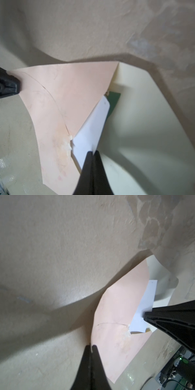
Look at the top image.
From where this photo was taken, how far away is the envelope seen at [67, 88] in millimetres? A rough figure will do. approximately 101 mm
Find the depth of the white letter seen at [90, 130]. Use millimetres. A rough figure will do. approximately 96 mm
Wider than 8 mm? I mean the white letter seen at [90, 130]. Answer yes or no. yes
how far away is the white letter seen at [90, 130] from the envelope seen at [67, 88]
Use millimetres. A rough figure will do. approximately 41 mm
